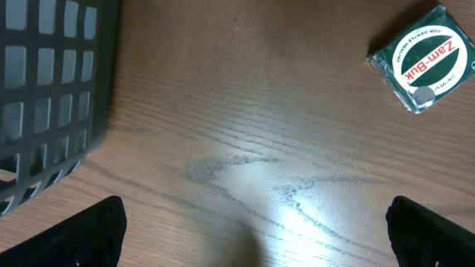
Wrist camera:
How far in front of the tool tip does the small green Zam-Buk box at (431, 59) sit along the gripper's axis, ignoring sideways offset?
a. 14.4 cm
b. 6.7 cm
c. 3.2 cm

a

How far should you strafe to line up with the small green Zam-Buk box?
a. 14.2 cm to the left
b. 14.2 cm to the right

b

